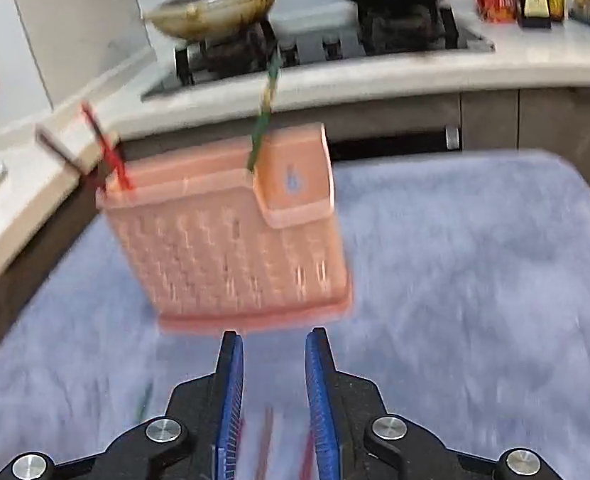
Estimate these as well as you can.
> Which one is closer up, the point at [274, 227] or the point at [205, 316]? Use a full sentence.
Of the point at [274, 227] and the point at [205, 316], nearest the camera position is the point at [274, 227].
> is the point at [175, 360] more distant from the lens than the point at [172, 195]
True or false?
true
> Please report the distance between the lens and the point at [217, 239]. No need to be exact. Use a full sentence.
The camera sees the point at [217, 239] at a depth of 33 centimetres.
